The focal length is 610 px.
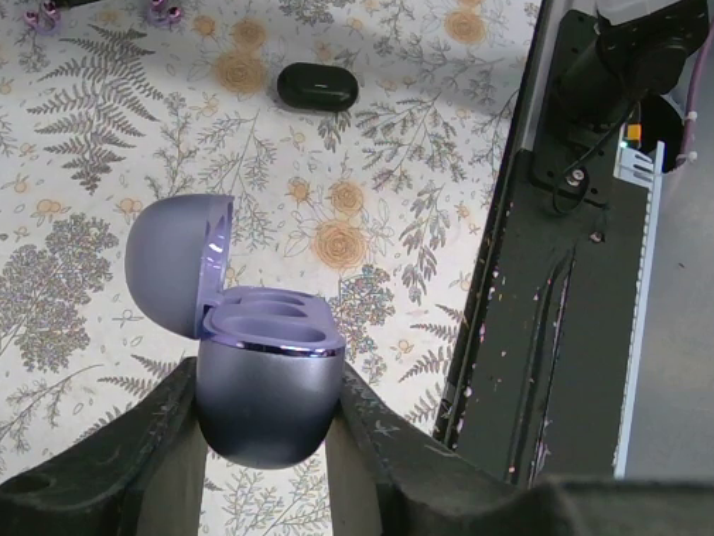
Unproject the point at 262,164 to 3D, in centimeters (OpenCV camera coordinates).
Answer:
(-7.7, -8.2, 48.5)

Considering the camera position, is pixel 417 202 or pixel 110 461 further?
pixel 417 202

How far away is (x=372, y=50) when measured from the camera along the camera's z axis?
55.4 cm

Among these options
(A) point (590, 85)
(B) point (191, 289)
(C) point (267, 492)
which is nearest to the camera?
(B) point (191, 289)

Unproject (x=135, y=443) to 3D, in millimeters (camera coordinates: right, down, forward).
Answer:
(-33, 26, 85)

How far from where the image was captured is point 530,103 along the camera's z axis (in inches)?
22.64

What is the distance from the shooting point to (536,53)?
609 millimetres

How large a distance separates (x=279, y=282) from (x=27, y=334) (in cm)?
18.2

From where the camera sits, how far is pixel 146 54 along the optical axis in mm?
494

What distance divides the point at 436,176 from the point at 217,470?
294 millimetres

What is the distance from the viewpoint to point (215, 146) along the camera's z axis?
48.0 centimetres

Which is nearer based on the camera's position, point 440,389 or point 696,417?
point 440,389

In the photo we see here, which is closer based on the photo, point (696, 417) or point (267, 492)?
point (267, 492)

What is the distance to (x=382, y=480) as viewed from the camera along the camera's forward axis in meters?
0.07

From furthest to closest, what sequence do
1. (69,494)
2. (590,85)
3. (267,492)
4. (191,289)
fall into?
(590,85) > (267,492) > (191,289) > (69,494)

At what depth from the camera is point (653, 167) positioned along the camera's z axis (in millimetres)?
582

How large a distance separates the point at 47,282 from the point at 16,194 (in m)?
0.07

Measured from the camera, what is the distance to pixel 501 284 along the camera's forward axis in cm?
49.9

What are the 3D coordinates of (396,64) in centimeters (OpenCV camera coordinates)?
(3.3, -18.0, 55.6)

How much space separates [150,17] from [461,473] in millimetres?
526

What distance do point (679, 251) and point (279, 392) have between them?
0.53 m

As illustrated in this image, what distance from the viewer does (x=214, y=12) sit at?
1.729ft

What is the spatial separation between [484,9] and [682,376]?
1.214 feet
